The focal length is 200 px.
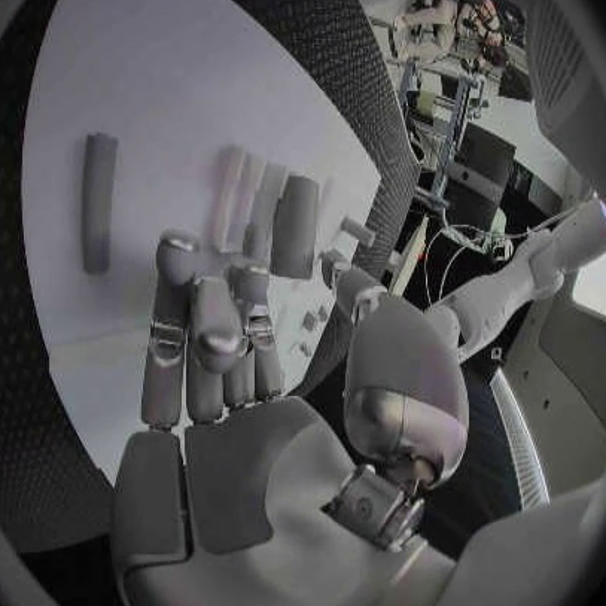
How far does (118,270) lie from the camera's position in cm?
8.0

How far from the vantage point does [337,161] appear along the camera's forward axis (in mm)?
186

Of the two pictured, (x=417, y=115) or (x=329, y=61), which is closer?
(x=329, y=61)

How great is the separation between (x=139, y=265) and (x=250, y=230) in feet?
0.25

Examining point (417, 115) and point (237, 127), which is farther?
point (417, 115)

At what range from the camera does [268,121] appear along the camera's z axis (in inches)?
4.34

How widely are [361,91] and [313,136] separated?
9.9 centimetres

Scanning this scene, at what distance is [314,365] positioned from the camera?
48.2 centimetres

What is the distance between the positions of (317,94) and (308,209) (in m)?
0.08

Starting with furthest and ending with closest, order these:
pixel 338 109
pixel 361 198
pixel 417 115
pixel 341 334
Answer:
pixel 417 115 > pixel 341 334 > pixel 361 198 > pixel 338 109

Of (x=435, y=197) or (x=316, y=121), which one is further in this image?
(x=435, y=197)

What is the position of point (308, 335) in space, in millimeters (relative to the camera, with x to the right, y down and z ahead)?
(11, 45, 341)

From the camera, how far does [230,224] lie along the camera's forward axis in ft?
0.40

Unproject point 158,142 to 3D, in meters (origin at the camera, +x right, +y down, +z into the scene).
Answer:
(-0.071, -0.063, 0.069)

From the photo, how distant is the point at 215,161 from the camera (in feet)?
0.32

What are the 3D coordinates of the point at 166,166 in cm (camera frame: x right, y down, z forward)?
(-7.1, -5.7, 7.8)

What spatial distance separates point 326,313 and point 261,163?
8.75 inches

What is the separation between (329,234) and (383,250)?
13.69 inches

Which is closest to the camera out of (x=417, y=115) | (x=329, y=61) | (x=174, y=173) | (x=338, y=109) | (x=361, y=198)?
(x=174, y=173)

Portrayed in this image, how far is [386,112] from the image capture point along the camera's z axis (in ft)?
0.76

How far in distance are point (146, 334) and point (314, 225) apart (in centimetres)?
13.7

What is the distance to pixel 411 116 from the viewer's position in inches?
35.28

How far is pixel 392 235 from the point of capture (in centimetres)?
54.0
